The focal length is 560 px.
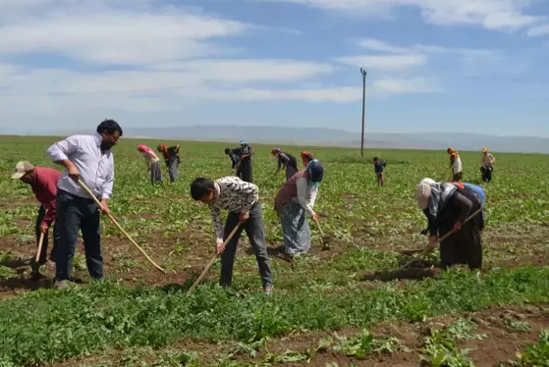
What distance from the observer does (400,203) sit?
16733mm

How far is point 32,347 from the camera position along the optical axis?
15.9ft

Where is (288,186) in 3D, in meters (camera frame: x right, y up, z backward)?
(0.23, -0.06, -9.50)

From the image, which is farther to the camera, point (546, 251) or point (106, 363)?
point (546, 251)

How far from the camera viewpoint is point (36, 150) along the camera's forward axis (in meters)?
55.6

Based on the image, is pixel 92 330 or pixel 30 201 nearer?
pixel 92 330

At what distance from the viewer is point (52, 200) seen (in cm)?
786

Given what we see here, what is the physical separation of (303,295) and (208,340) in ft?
5.35

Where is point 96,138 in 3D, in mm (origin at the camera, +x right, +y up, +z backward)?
(-2268, 571, -7191)

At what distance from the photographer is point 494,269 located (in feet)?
25.9

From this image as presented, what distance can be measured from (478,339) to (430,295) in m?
1.25

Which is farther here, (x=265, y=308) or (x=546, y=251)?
(x=546, y=251)

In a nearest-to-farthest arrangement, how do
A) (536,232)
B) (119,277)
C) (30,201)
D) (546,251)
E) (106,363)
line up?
(106,363)
(119,277)
(546,251)
(536,232)
(30,201)

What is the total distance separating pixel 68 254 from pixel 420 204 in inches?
183

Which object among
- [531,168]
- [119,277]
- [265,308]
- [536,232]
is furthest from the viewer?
[531,168]

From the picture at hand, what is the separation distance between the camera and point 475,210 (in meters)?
8.09

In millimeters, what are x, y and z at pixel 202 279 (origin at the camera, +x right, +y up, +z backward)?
(-940, -1257, -7403)

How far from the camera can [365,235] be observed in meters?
11.6

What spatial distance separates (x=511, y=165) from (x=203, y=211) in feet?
128

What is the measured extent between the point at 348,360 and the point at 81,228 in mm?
4109

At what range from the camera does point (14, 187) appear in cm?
1862

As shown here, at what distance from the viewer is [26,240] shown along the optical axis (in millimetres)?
10026

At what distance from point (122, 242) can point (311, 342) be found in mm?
6047
